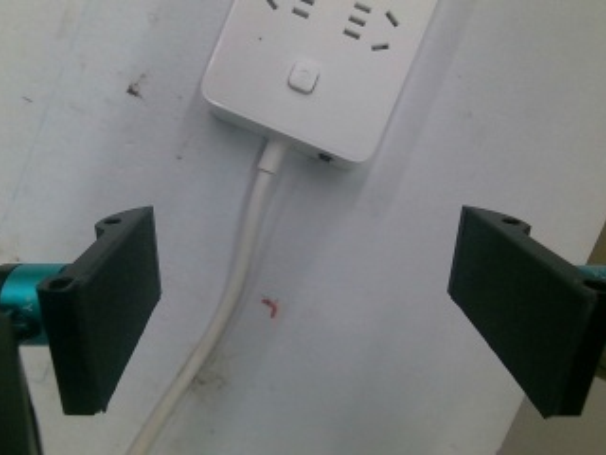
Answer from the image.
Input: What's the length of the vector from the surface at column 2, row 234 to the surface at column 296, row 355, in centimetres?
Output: 17 cm
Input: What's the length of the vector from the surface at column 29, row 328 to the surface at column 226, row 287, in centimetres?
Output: 15 cm
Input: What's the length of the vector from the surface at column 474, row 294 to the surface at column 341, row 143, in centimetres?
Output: 11 cm
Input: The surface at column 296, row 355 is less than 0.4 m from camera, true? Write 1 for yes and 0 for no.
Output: 1
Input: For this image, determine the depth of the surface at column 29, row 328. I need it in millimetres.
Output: 72 mm
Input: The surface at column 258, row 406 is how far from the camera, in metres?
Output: 0.22 m
